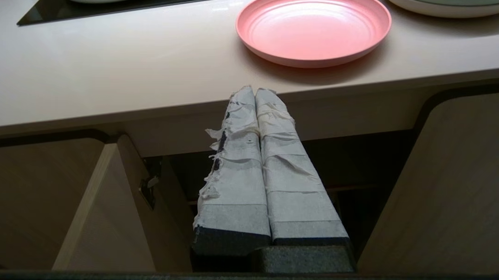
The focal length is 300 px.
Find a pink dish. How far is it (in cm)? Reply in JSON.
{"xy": [313, 24], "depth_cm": 44.2}
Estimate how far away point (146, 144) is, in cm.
41.5
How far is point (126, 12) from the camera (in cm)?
55.7
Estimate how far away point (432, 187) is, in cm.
51.3
